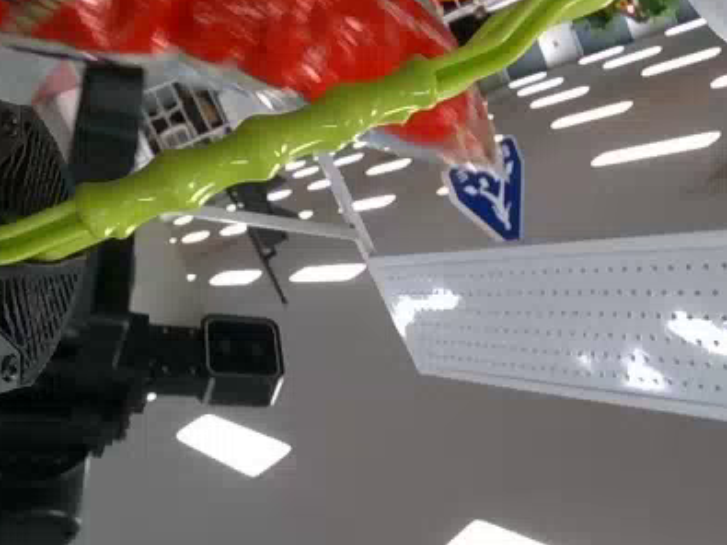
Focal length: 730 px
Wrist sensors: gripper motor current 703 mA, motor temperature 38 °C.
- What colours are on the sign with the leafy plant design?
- The sign is blue with a white plant design.
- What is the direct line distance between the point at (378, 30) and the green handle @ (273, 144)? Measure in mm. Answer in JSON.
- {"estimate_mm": 77}
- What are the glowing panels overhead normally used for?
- Lighting up the room
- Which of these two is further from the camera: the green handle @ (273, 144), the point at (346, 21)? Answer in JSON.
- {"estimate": "point at (346, 21)"}
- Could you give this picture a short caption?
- Green handle and red package beneath a bright ceiling
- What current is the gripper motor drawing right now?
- The gripper motor is drawing 703 mA.
